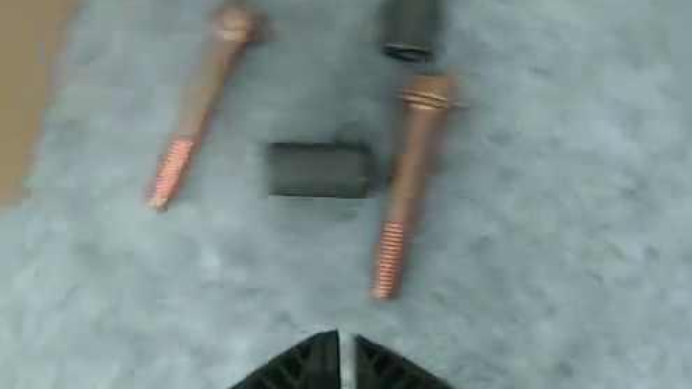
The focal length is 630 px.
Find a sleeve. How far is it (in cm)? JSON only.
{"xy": [320, 170], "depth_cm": 20.5}
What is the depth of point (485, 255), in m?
0.213
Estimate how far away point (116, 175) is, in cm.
23.2
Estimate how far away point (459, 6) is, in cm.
21.2
